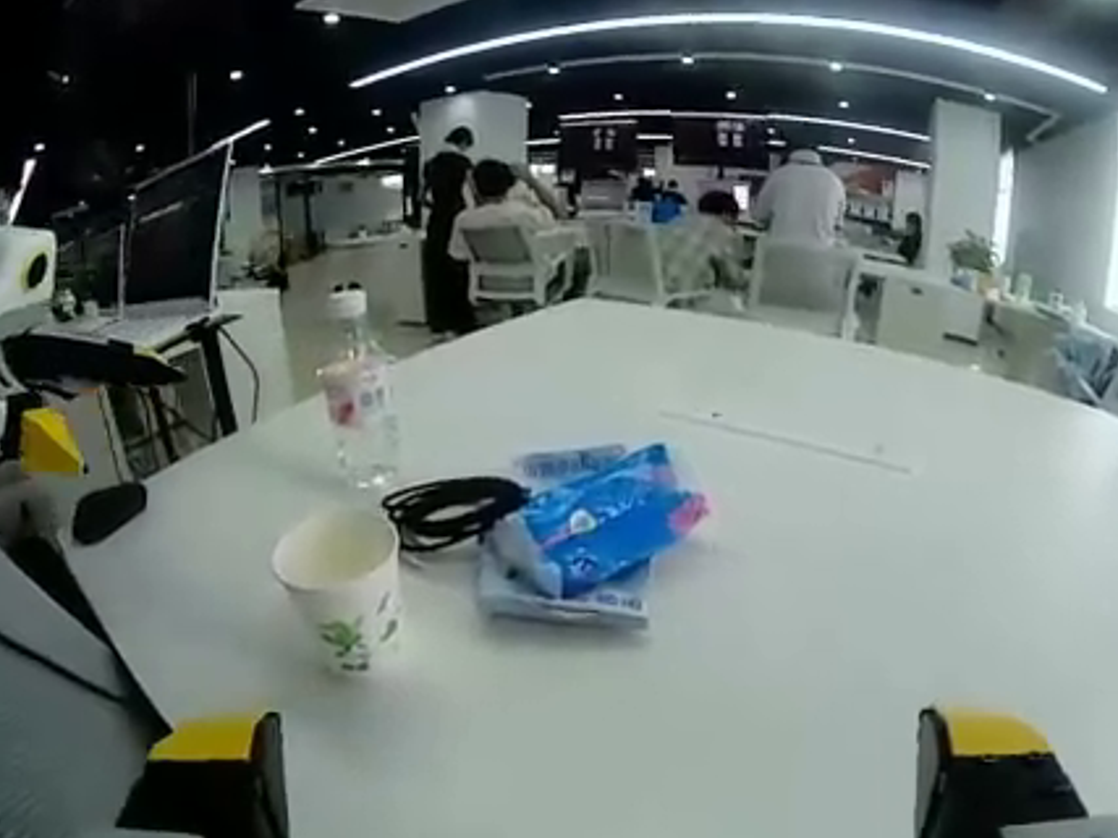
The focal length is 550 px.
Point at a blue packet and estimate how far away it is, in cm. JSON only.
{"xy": [590, 530], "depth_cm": 35.8}
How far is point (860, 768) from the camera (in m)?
0.232
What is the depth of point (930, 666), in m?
0.288
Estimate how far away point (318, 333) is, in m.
4.241
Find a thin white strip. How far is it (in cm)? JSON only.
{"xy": [666, 19], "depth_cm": 323.1}
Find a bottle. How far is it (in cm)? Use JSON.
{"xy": [357, 375], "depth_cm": 42.7}
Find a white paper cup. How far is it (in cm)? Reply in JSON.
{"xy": [339, 556], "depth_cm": 29.4}
